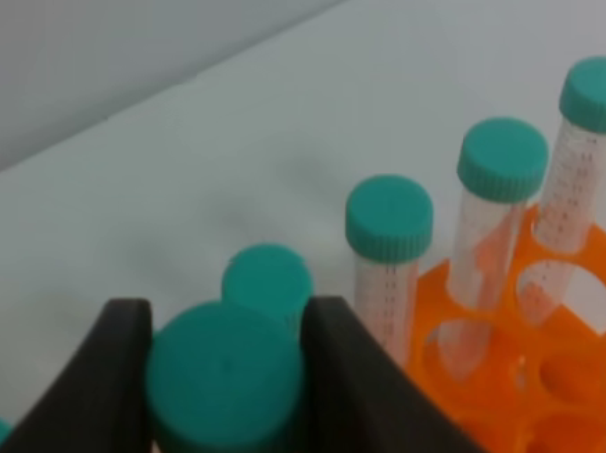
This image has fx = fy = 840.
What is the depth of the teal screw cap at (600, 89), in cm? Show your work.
Real span ≈ 2.2 cm
Endpoints: (600, 57), (600, 133)
Span in pixels = 133 - 57 = 76 px
Depth = focal length * real span / span in pixels = 840 * 2.2 / 76 = 24.3 cm
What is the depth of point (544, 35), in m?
0.464
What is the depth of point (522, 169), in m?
0.211
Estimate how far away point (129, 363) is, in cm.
10.0
